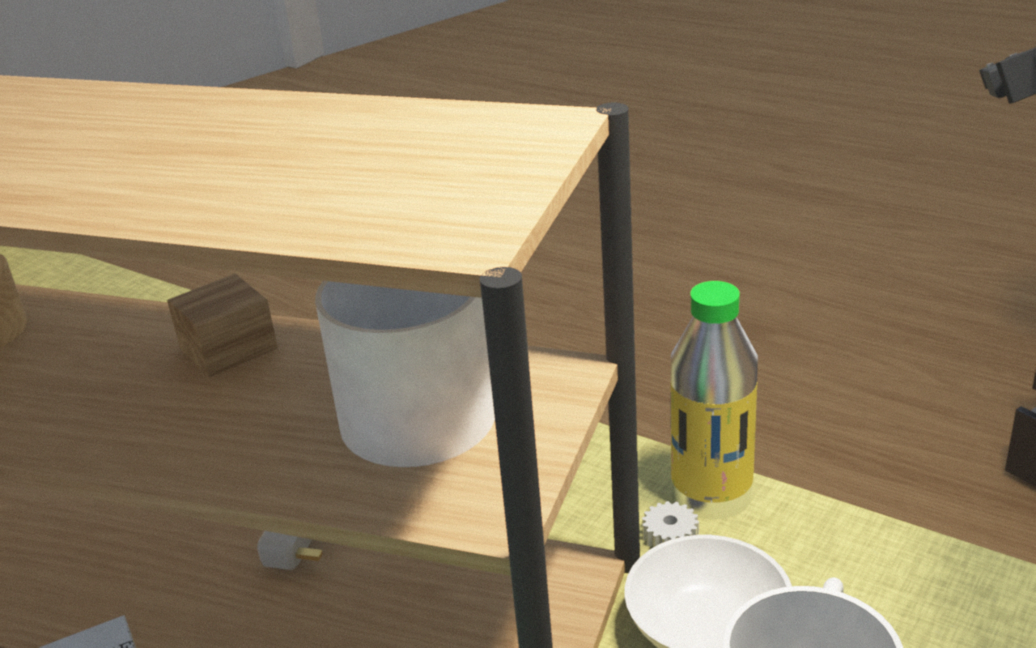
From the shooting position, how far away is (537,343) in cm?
214.2

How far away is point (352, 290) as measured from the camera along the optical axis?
2.096ft

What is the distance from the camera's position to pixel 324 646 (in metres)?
0.718

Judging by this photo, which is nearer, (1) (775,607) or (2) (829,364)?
(1) (775,607)

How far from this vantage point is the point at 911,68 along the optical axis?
3.130m

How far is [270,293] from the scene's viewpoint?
93.27 inches

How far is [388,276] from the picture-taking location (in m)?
0.486

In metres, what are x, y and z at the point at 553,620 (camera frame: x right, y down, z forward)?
(0.021, 0.180, 0.722)

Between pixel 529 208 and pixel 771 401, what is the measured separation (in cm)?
149.5

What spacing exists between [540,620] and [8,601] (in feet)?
1.326

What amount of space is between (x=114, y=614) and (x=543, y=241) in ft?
5.831

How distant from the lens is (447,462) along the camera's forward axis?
24.23 inches

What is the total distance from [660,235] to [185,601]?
1.805m

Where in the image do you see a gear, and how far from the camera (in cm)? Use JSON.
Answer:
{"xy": [668, 523], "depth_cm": 79.4}

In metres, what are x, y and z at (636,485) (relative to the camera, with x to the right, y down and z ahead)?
(0.073, 0.099, 0.731)

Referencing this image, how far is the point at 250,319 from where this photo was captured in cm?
70.1

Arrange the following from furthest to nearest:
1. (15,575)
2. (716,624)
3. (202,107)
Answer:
(15,575)
(716,624)
(202,107)

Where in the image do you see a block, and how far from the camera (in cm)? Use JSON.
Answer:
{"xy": [222, 324], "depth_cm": 69.1}

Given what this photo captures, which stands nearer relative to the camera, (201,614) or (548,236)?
(201,614)
